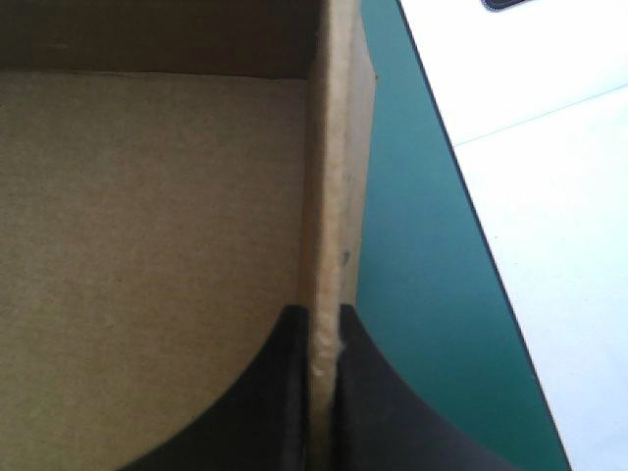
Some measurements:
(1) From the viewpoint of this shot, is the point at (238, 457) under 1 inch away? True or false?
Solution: False.
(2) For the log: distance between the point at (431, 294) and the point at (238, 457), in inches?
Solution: That's roughly 7.8 inches.
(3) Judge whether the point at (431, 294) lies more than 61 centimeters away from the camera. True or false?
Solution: False.
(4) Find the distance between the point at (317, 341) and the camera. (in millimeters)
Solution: The camera is 93 millimeters from the point at (317, 341).
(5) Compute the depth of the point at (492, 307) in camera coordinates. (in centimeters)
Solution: Estimated at 24.7 centimeters.
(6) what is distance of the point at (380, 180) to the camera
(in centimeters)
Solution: Looks like 24.6 centimeters.
